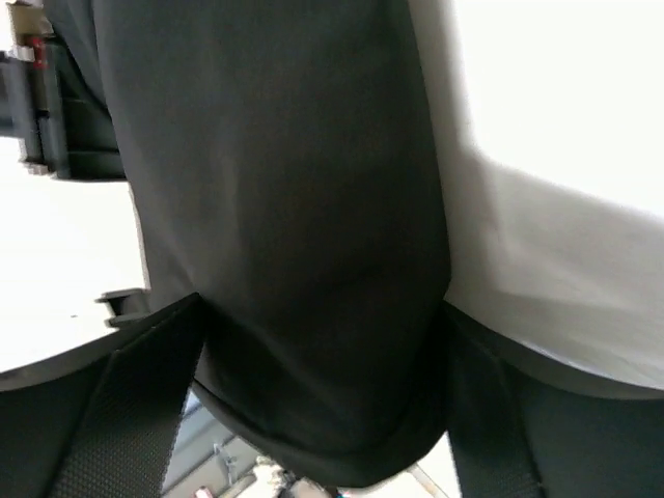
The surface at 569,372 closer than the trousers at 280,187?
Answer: yes
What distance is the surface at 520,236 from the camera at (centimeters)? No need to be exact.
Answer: About 9cm.
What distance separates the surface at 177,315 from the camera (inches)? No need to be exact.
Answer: About 5in.
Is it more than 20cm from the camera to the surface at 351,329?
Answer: no
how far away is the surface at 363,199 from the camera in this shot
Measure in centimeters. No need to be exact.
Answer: That's 10cm.
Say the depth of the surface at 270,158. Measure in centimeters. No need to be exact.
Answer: I'd estimate 10cm.
